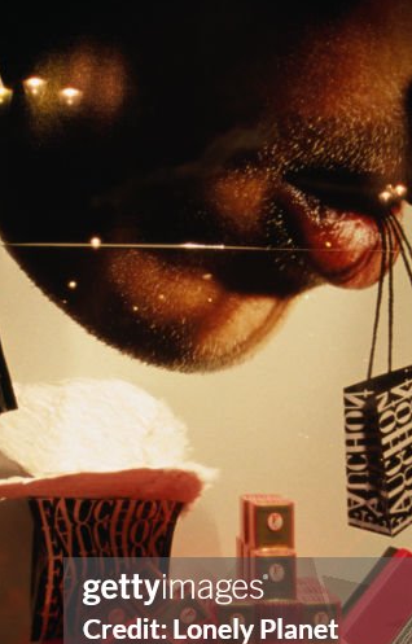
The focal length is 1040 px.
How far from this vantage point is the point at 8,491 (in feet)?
6.97

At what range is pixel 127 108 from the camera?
2419 millimetres

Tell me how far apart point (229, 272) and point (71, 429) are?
0.52 m

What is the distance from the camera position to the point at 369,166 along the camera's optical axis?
8.24 feet

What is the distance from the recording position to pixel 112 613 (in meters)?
2.16

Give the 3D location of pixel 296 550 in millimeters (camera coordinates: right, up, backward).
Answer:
(215, -545, -2460)

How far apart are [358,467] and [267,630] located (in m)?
0.52

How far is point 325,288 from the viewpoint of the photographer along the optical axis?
249 centimetres

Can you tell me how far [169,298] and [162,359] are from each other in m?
0.14

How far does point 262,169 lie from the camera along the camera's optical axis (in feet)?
8.06

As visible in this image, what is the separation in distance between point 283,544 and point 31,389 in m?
0.68

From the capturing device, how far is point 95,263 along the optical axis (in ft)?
7.89

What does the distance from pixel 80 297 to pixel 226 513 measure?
2.00ft

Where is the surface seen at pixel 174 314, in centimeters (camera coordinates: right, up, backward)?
(-7, 2, -244)

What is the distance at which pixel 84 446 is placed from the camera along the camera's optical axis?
91.0 inches

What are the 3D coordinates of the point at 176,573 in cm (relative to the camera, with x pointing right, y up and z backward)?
(-7, -58, -237)

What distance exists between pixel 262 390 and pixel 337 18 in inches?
35.0

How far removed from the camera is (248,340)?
8.09 ft
